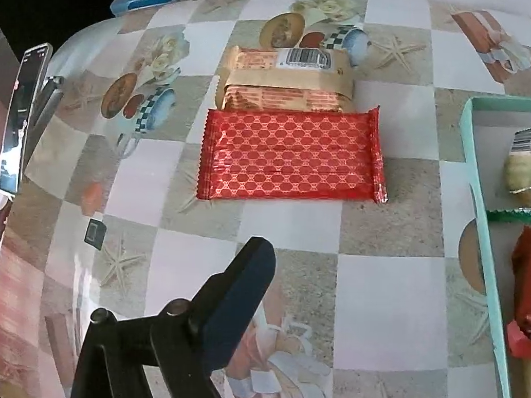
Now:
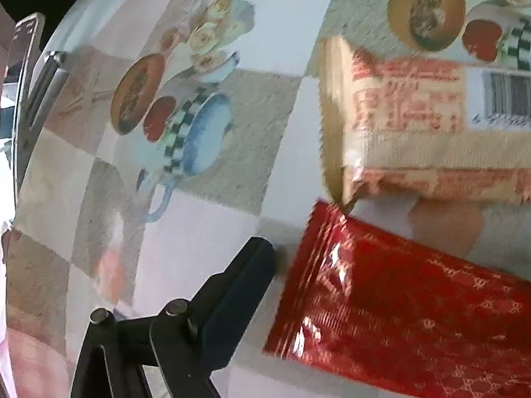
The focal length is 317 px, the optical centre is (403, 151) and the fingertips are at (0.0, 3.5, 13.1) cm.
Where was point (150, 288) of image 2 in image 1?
[117, 195]
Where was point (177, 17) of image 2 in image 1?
[144, 52]
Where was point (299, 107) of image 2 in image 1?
[210, 89]
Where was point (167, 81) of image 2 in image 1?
[139, 87]
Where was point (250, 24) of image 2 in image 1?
[187, 52]
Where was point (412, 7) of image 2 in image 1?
[273, 32]
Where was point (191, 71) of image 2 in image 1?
[153, 80]
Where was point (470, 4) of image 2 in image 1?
[307, 25]
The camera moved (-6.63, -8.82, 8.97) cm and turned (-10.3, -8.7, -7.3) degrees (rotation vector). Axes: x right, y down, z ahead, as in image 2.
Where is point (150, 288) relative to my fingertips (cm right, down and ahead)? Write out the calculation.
In image 1: (117, 195)
Lens distortion: too large to triangulate
Depth ≈ 10.2 cm
Right of the camera ≈ -11.9 cm
Down from the camera ≈ 6.5 cm
From the fingertips = (right, down, depth) - fingertips = (-11.9, 6.5, 10.2) - (0.0, 3.5, 13.1) = (-11.9, 3.0, -2.9) cm
If I closed now, would that point be between the fingertips? no
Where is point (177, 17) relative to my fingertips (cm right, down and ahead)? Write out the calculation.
In image 1: (144, 52)
Lens distortion: too large to triangulate
Depth ≈ 15.1 cm
Right of the camera ≈ -14.5 cm
Down from the camera ≈ -8.6 cm
From the fingertips = (right, down, depth) - fingertips = (-14.5, -8.6, 15.1) - (0.0, 3.5, 13.1) = (-14.5, -12.1, 2.0) cm
If I closed now, would that point be between the fingertips? no
